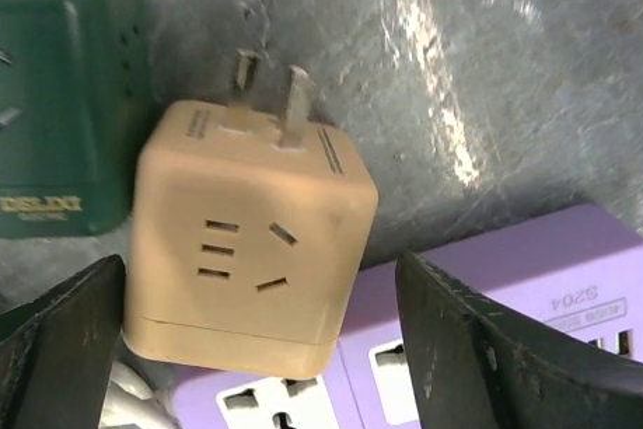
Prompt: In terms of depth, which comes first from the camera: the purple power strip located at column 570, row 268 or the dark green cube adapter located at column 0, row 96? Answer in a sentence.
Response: The dark green cube adapter is closer.

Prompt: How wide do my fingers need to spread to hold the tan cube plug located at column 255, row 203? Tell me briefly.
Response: Close to 2.2 in.

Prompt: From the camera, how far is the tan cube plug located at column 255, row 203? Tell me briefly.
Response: About 4.9 in from the camera.

